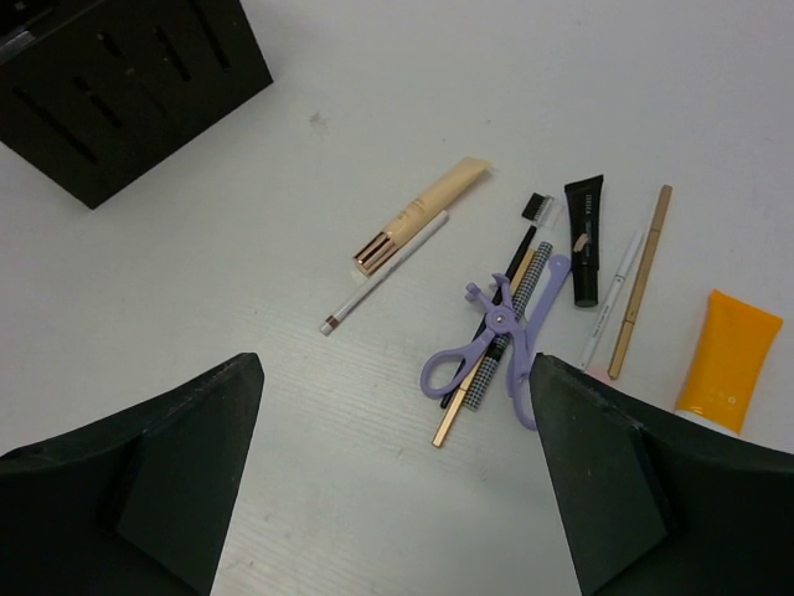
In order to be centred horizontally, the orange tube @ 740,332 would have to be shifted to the left.
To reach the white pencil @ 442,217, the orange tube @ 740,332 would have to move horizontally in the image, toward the left.
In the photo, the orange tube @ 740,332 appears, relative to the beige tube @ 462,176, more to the right.
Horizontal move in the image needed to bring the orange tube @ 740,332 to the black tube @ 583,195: left.
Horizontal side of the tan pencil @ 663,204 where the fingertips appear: left
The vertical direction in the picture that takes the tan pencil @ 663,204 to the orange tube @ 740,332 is down.
